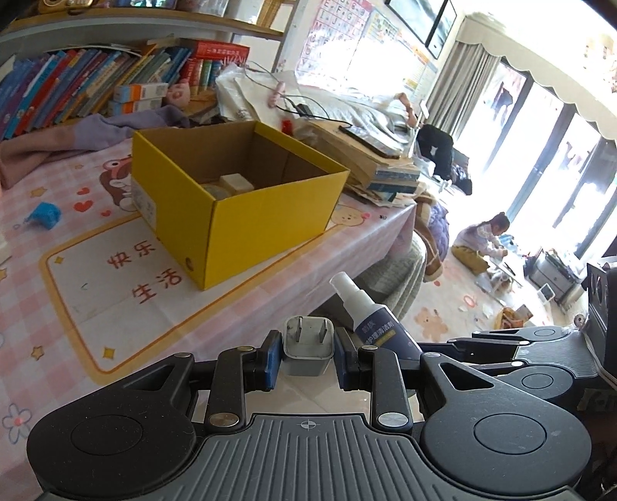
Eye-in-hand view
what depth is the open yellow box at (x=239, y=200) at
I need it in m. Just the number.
0.255
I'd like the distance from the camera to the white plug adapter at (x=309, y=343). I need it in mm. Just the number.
131
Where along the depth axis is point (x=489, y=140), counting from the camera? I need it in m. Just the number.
3.022
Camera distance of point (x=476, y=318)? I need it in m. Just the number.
1.736
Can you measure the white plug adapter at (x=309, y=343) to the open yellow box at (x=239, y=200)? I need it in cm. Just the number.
16.9
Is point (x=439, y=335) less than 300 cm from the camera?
yes
